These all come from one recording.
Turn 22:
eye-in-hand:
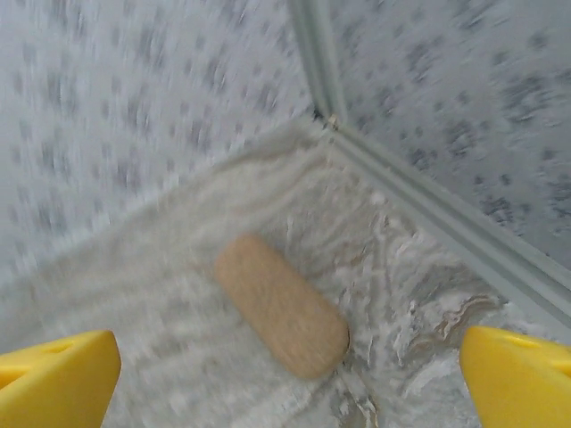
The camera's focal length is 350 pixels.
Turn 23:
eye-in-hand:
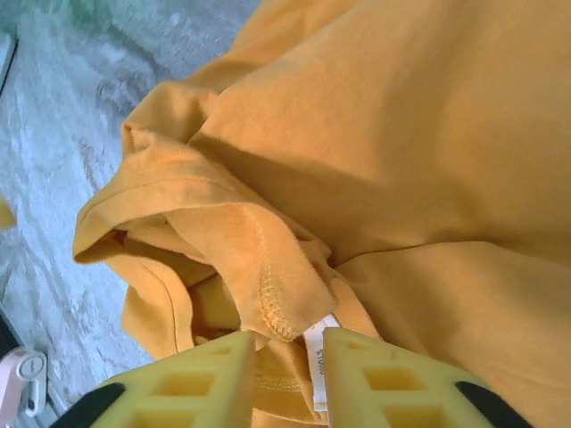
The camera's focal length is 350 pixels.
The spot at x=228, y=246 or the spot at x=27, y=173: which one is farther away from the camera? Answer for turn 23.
That's the spot at x=27, y=173.
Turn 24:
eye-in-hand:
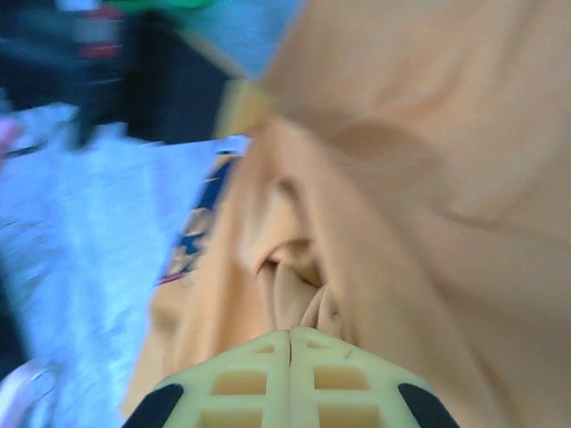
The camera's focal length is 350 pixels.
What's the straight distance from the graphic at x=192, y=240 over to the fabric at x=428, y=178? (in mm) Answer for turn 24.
Just about 179 mm.
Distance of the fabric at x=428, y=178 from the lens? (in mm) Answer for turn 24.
Its depth is about 214 mm.
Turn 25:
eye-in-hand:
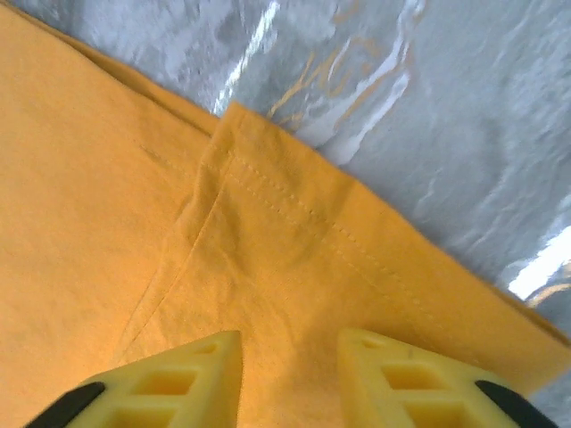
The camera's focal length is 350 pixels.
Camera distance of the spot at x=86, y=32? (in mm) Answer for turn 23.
Maybe 354 mm.
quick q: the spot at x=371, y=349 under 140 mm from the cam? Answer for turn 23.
yes
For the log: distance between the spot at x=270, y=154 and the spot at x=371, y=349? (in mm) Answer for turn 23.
I'd say 102 mm.
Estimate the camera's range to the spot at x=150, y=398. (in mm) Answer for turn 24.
60 mm, roughly.
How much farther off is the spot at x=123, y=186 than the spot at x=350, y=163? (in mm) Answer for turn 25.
The spot at x=123, y=186 sits 26 mm further back.
